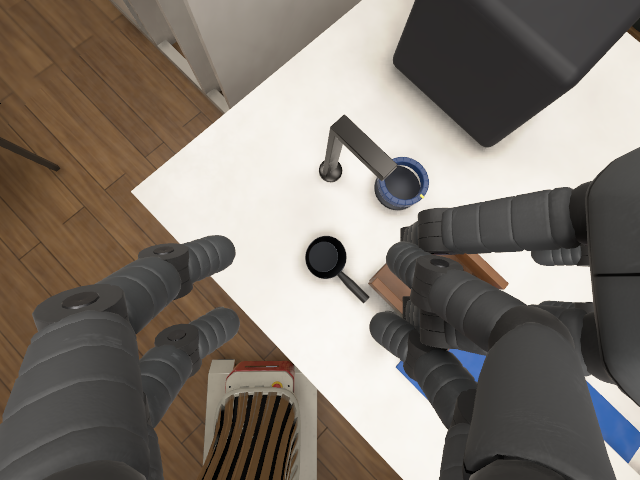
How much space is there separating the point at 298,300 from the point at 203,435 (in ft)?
3.708

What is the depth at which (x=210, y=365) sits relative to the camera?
1388 millimetres

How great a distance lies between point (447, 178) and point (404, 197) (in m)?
0.135

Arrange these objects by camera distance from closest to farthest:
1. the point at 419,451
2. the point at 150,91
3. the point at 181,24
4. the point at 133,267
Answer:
the point at 133,267
the point at 419,451
the point at 181,24
the point at 150,91

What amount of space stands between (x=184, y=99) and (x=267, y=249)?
53.61 inches

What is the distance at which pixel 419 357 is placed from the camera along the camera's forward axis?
11.4 cm

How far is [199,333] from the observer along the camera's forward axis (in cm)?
11.9

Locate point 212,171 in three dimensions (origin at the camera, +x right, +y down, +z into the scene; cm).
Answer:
(-26.8, -17.1, 71.4)

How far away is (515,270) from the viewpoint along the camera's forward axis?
0.718 metres

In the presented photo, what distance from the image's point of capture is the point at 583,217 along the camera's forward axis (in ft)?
0.257

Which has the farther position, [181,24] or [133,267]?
[181,24]

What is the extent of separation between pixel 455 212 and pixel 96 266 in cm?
176.9

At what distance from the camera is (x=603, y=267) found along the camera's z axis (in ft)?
0.216

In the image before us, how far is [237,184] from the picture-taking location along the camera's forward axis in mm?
713

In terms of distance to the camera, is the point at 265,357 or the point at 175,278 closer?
the point at 175,278

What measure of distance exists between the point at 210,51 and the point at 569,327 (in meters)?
1.289

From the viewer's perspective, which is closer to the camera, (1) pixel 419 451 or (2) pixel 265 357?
(1) pixel 419 451

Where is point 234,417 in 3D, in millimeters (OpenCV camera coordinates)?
(-315, 653, 1054)

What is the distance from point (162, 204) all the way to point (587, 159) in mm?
1118

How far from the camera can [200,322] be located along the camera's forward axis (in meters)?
0.124

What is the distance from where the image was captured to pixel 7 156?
149.1 cm

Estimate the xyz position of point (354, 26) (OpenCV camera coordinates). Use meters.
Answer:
(0.097, -0.597, 0.801)

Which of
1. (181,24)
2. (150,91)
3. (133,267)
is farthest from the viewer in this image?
(150,91)
